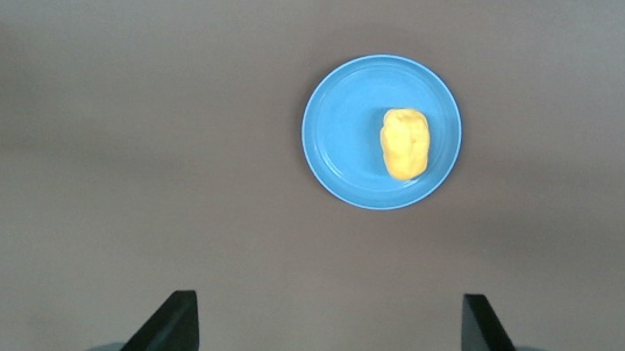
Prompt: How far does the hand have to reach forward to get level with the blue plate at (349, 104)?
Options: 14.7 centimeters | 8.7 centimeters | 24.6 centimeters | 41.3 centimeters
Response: 41.3 centimeters

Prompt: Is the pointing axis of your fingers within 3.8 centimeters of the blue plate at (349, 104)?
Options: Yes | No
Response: No

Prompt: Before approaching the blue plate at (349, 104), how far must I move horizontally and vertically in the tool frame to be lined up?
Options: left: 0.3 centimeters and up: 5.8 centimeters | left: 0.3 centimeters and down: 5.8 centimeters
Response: left: 0.3 centimeters and up: 5.8 centimeters

